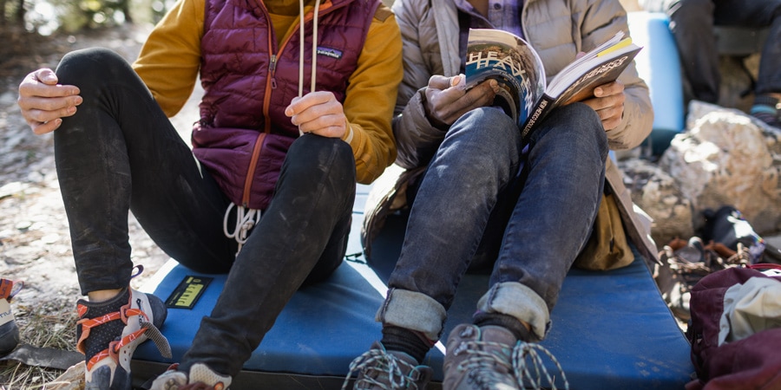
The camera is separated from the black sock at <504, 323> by 1.19 metres.
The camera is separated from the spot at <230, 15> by 1.53 metres.
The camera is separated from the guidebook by 1.36 metres.
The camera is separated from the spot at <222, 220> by 1.49 metres.
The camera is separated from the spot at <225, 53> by 1.54 metres.
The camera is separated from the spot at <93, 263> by 1.27 metres.
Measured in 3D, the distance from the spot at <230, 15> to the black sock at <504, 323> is 0.75 metres.
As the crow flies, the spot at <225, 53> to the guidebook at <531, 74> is 0.55 metres.
